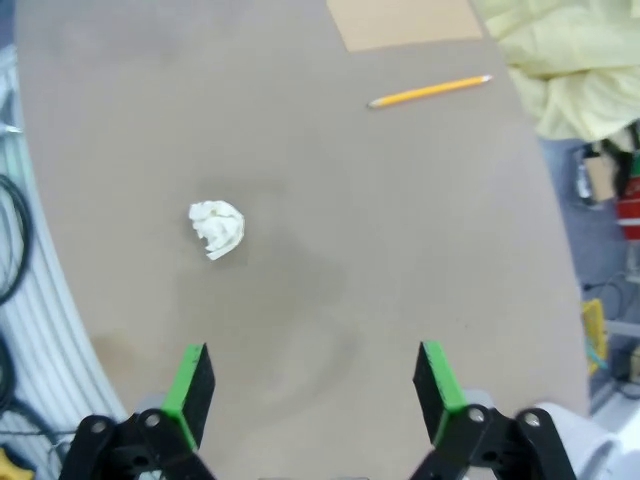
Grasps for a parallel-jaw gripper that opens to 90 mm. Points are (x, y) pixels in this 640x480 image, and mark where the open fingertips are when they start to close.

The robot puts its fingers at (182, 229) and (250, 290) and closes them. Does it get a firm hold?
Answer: No

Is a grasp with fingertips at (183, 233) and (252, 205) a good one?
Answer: Yes

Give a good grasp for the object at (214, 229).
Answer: [[200, 260], [237, 198]]

